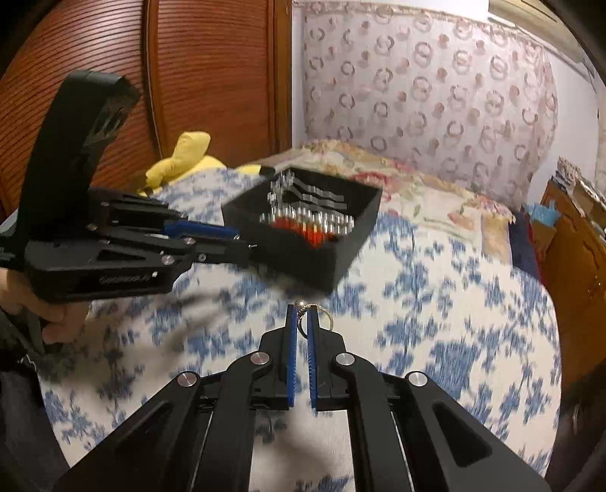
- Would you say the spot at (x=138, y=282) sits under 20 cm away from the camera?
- yep
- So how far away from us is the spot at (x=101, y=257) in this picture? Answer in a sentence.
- The camera sees the spot at (x=101, y=257) at a depth of 8.0 cm.
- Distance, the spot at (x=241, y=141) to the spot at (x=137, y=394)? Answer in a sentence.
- The direct distance between the spot at (x=241, y=141) and the spot at (x=137, y=394) works out to 121.3 cm.
